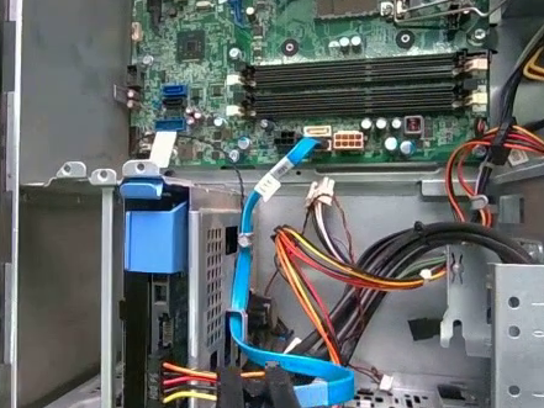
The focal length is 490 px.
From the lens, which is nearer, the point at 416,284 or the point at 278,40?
the point at 416,284

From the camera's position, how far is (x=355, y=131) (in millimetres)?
330

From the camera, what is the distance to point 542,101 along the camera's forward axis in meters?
0.322

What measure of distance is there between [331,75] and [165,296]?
0.630 ft

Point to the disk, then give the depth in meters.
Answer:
[154, 306], 0.210 meters

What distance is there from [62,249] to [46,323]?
0.045 metres

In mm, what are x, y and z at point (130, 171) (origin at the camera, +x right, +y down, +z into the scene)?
(-61, -14, 206)

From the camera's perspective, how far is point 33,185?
21.7cm

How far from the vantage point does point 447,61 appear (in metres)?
0.317

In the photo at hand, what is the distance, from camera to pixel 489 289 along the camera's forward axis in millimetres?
276

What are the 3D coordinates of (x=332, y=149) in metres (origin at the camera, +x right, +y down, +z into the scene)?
(0.040, -0.036, 0.332)

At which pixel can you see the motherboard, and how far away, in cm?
(325, 21), 33.6 cm

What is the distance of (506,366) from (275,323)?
0.172 meters

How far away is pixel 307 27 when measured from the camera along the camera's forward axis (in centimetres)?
33.9

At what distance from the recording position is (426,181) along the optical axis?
1.076 feet

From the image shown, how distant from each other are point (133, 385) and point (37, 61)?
0.184m

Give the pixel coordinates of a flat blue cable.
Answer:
(242,277)

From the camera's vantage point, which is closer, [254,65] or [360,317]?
[360,317]

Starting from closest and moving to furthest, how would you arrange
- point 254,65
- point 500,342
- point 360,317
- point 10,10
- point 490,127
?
point 500,342, point 10,10, point 360,317, point 490,127, point 254,65

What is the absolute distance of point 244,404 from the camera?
13.6cm
